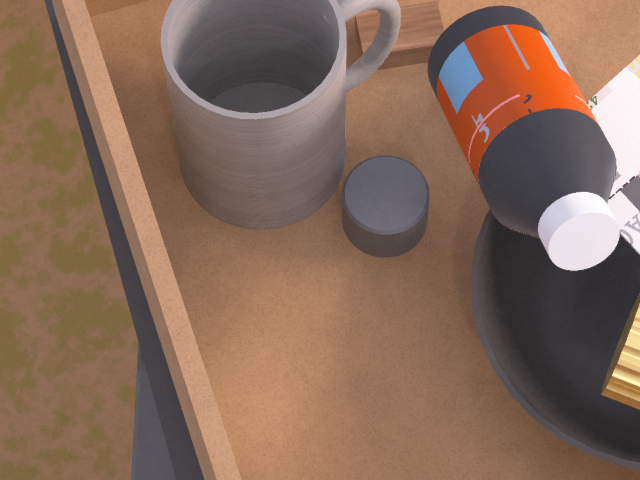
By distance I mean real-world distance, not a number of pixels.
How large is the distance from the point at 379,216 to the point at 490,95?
10.7 cm

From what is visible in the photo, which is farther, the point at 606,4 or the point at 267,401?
the point at 606,4

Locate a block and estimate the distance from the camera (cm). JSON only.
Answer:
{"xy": [410, 35], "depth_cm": 100.1}

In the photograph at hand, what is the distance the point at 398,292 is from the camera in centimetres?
96.3

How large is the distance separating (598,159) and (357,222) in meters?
0.145

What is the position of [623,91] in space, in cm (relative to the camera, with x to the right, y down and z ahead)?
(13.3, -6.5, 90.8)

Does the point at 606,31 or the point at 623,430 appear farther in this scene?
the point at 606,31

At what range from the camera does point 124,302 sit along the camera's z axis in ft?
6.055

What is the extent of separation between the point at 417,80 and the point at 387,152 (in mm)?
42

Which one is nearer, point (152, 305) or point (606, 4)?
point (152, 305)

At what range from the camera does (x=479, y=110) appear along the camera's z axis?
34.04 inches

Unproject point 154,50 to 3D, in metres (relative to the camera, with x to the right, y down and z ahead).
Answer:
(-0.081, -0.093, 1.017)

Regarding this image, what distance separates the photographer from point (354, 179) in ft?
3.135

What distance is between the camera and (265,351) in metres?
0.952

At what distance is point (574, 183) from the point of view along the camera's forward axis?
0.830m

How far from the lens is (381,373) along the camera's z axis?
3.107 feet

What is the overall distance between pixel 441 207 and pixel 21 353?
2.990 ft

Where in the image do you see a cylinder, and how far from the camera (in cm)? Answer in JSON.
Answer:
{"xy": [385, 206], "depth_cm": 95.0}

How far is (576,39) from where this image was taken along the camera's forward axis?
101.8 centimetres
